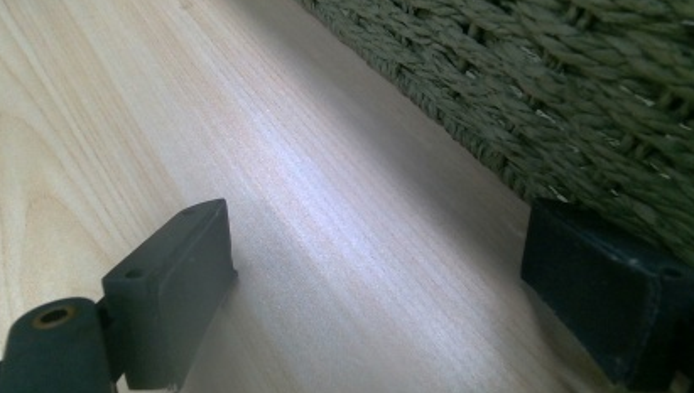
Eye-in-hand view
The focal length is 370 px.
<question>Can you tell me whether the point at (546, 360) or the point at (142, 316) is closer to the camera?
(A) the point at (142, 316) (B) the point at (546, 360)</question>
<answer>A</answer>
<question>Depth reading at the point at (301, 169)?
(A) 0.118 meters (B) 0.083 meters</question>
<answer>A</answer>
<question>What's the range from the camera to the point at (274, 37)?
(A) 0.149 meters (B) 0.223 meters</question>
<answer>A</answer>
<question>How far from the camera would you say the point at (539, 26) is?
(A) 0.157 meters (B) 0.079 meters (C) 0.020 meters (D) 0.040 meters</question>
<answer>B</answer>
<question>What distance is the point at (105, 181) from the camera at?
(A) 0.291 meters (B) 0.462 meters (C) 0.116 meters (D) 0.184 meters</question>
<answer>C</answer>
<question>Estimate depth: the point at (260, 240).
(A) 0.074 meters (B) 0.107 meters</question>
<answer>B</answer>
